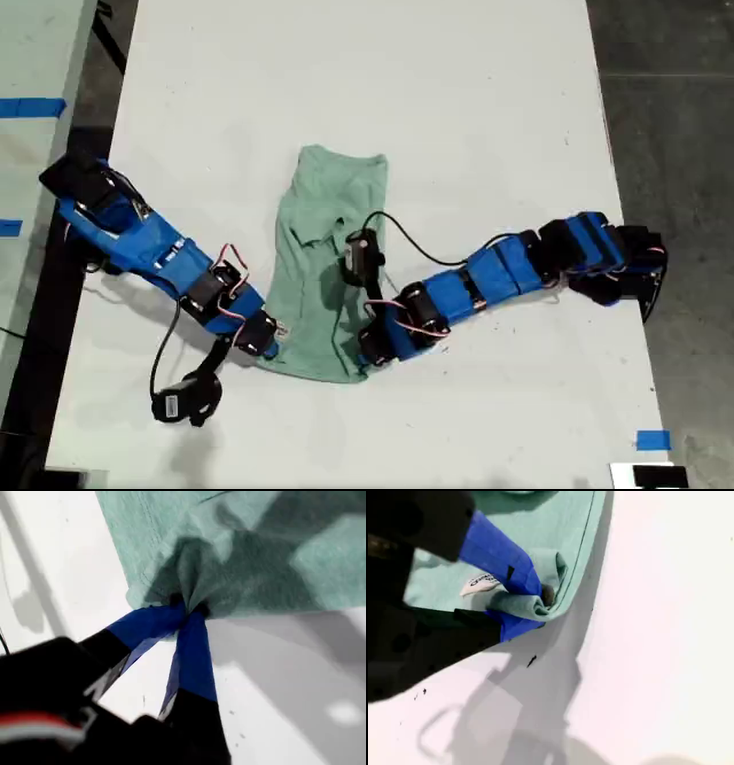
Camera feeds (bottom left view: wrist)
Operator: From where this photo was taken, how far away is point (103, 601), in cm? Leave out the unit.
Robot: 19.7
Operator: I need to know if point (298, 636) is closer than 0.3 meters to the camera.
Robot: yes
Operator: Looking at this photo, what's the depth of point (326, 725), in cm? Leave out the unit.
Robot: 12.4
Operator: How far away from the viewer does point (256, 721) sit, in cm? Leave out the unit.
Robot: 14.8
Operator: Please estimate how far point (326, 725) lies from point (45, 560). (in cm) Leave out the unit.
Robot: 22.5
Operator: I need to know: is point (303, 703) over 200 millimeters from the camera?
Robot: no
